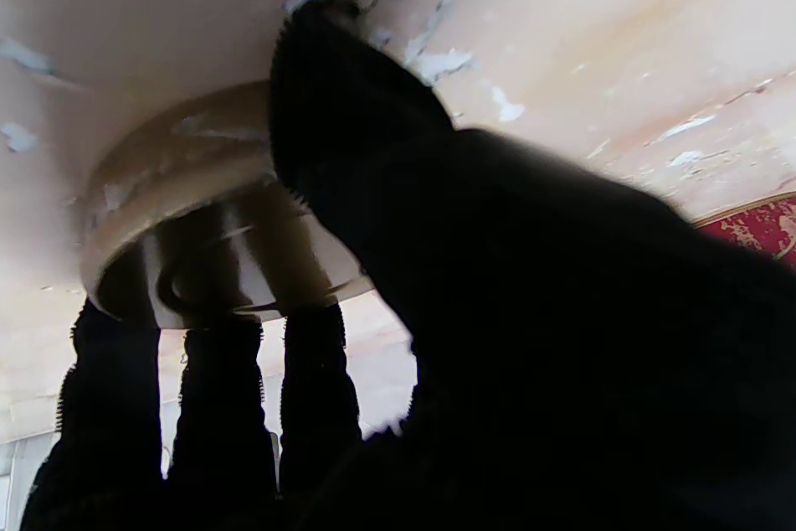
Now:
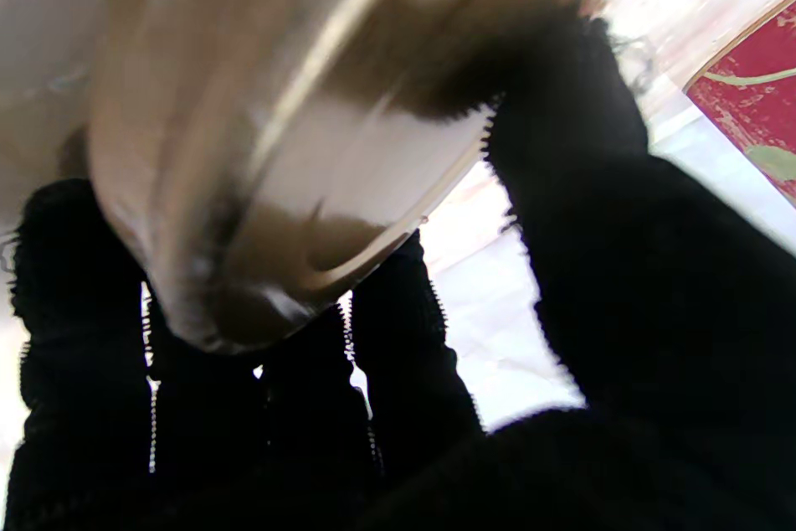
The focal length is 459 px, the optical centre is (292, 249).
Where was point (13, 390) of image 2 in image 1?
out of view
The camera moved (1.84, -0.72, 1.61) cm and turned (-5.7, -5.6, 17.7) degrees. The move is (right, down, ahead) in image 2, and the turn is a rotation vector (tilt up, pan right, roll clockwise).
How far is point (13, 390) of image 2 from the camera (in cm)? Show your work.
Match in image 1: out of view, so can't triangulate
Depth: about 15.8 cm
